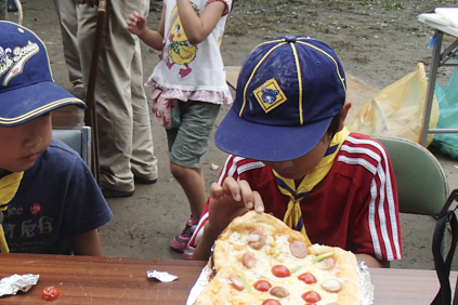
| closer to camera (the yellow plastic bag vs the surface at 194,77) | The surface at 194,77. |
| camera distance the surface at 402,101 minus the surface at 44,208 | 1.48 m. |
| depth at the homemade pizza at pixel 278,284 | 1.36 m. |
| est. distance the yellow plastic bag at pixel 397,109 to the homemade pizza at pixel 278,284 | 2.03 m. |
